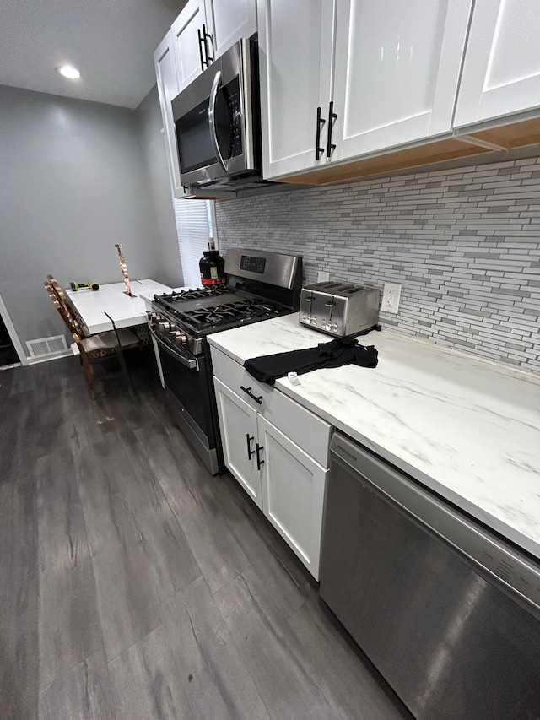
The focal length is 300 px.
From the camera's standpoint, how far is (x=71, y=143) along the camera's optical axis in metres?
3.05

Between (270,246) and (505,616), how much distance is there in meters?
1.86

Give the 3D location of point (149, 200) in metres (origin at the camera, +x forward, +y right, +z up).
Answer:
(3.62, -1.47, 1.95)

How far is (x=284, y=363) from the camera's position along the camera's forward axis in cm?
105

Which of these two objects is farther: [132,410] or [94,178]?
[94,178]

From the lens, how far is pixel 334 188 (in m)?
1.41

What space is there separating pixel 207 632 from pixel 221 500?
584mm

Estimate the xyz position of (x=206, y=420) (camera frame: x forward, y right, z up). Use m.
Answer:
(1.60, -0.34, -0.33)

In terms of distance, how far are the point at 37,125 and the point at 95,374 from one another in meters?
2.45

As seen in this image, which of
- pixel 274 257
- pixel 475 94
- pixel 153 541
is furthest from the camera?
pixel 274 257

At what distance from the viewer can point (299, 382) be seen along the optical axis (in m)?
0.96

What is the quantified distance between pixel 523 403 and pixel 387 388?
1.16 feet

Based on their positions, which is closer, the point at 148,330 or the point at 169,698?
the point at 169,698

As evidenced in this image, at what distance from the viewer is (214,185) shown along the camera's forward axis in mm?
1662

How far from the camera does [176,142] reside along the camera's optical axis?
1697 mm

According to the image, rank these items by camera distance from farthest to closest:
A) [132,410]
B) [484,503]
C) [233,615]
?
[132,410] → [233,615] → [484,503]

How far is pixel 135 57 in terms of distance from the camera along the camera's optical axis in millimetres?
2285

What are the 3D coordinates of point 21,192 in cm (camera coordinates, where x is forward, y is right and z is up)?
(293, -245, 165)

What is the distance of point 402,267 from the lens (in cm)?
122

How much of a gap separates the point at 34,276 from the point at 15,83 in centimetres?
166

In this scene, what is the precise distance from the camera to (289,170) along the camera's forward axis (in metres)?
1.12

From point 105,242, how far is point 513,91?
386 cm

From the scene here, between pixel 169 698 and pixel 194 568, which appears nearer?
pixel 169 698
